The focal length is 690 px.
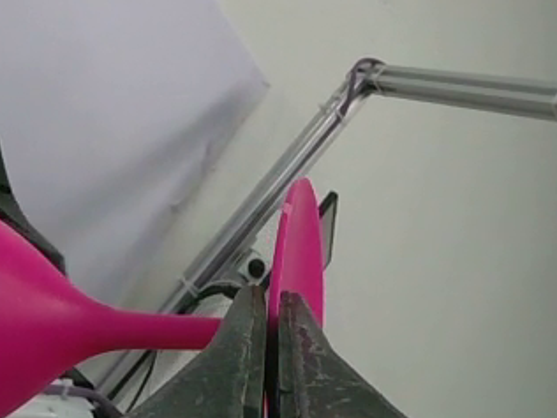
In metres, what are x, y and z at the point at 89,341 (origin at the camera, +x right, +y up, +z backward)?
(-0.048, -0.033, -0.173)

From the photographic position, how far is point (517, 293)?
160.7 centimetres

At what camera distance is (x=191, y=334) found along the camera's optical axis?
0.582 ft

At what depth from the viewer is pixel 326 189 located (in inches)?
43.72

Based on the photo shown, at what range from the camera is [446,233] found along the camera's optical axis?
1360 mm

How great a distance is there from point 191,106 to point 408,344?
0.716 meters

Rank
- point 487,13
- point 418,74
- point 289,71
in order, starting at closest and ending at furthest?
point 418,74 < point 289,71 < point 487,13

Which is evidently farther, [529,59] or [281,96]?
[529,59]

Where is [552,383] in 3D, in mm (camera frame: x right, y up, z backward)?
(747, -475, -1861)

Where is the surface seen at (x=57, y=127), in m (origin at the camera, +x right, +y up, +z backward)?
(-0.252, 0.092, -0.787)

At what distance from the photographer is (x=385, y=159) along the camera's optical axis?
3.895 feet

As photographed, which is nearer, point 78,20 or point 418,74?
point 78,20

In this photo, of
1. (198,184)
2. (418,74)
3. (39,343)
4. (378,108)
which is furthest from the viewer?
(378,108)

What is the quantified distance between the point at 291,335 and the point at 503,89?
0.687 meters

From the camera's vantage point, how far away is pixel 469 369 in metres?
1.554

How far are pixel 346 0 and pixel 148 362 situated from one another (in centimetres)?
60.7

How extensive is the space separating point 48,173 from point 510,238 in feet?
3.513

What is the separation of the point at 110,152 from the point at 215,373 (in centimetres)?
77.6

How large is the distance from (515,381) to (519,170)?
57.0 centimetres

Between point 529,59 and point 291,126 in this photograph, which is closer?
point 291,126

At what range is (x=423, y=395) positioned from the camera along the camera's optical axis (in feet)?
4.774

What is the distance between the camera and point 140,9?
0.826 m

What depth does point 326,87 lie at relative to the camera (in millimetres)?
1080
